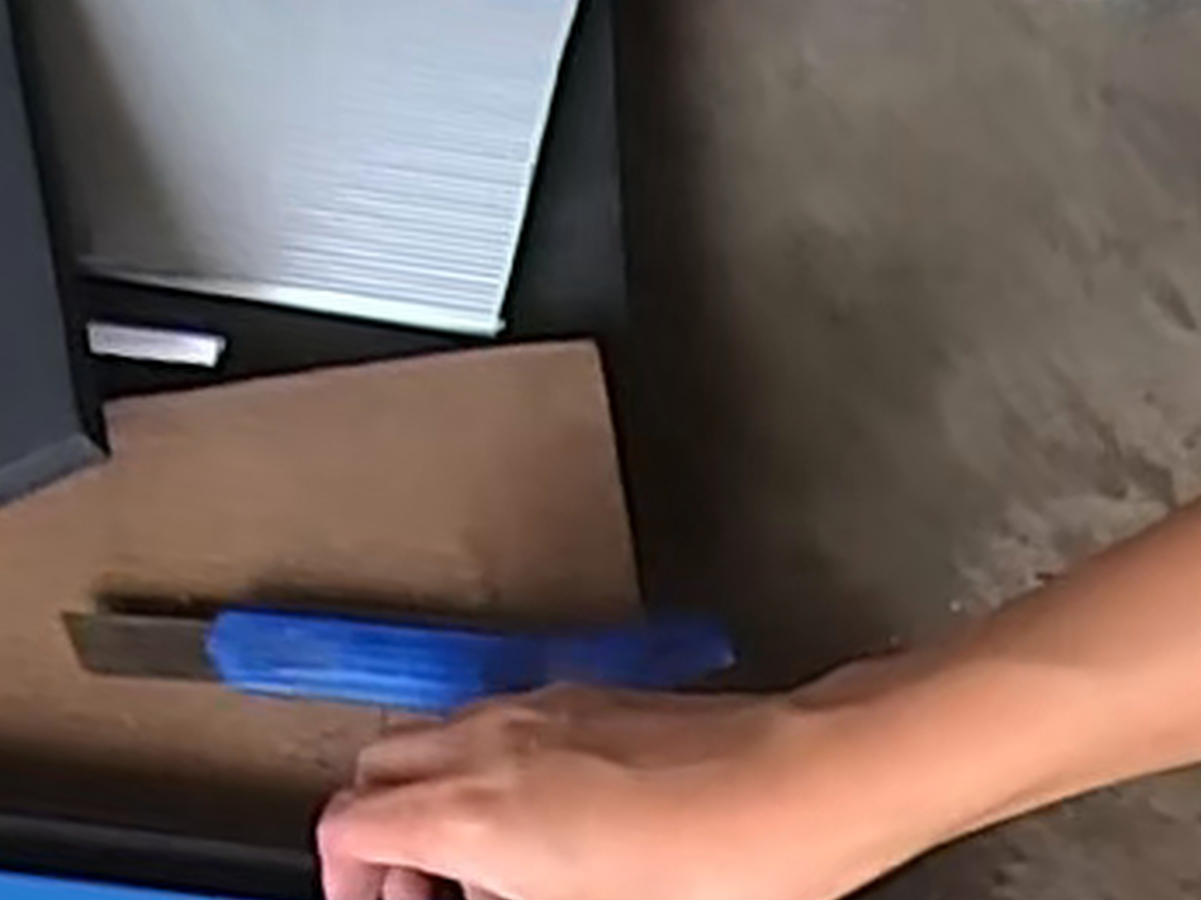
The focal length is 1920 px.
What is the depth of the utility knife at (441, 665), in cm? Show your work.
Edges: (73, 651), (730, 674)
Real size parallel to the image plane ~ 17.5 cm
Size in the image = sqrt((730 - 73)**2 + (674 - 651)**2) = 657 px
Distance = focal length * real size / size in the image = 1920 * 17.5 / 657 = 51.1 cm
